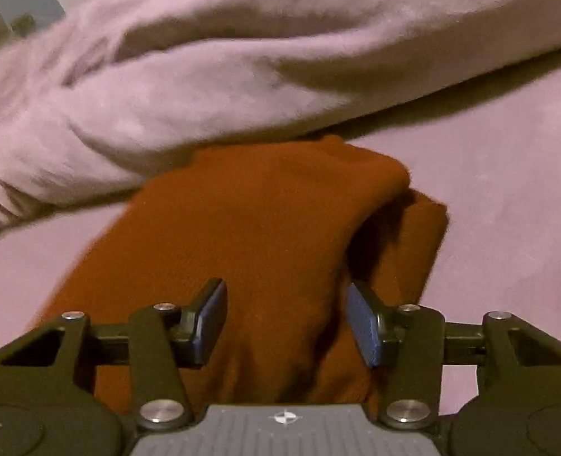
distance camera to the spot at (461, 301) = 19.2 cm.
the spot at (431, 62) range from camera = 27.4 cm.
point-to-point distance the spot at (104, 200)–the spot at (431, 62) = 39.0 cm.
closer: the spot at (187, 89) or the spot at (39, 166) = The spot at (187, 89).
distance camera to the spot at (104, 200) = 47.1 cm.
